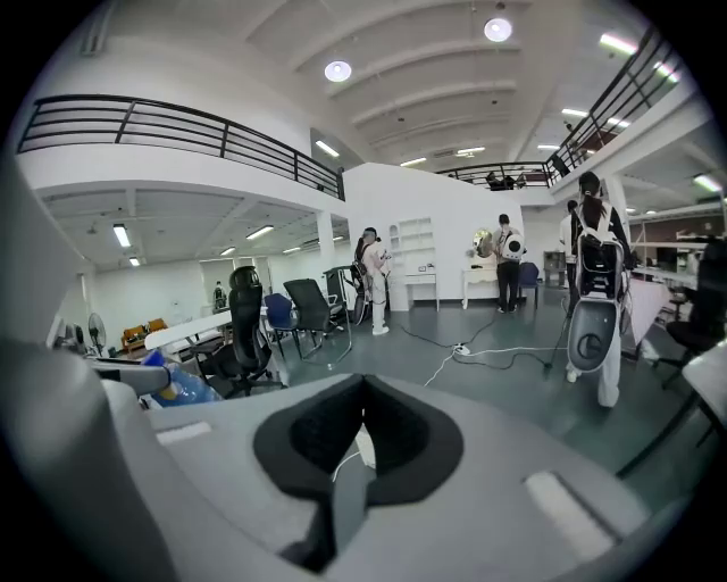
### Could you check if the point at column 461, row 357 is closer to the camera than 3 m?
Yes

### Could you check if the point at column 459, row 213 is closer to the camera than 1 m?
No

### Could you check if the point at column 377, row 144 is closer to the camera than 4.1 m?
No

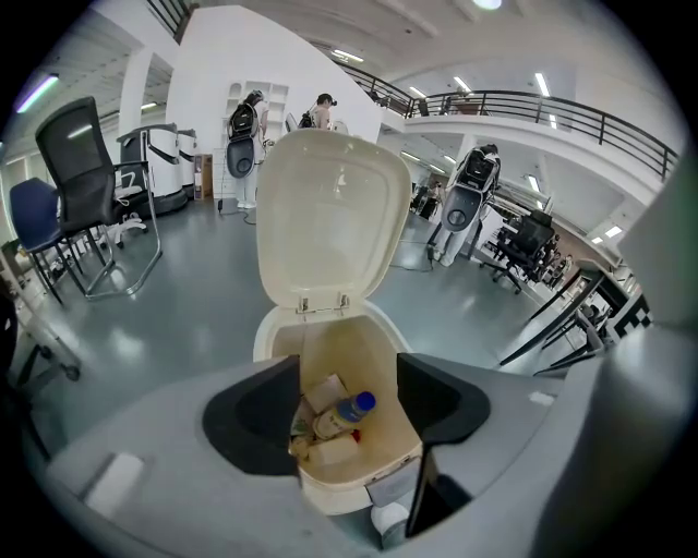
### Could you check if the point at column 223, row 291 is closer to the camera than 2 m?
Yes

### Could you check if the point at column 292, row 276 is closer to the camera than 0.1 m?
No

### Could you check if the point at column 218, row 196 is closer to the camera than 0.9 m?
No

